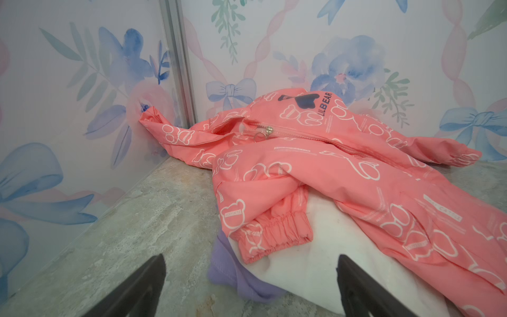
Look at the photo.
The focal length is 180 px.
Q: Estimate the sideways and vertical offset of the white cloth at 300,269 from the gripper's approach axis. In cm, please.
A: 4.9 centimeters right / 7.1 centimeters down
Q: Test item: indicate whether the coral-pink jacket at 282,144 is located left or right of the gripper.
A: right
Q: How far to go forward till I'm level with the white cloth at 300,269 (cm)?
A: 4.5 centimeters
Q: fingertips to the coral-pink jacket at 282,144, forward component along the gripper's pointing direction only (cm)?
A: 14.9 centimeters
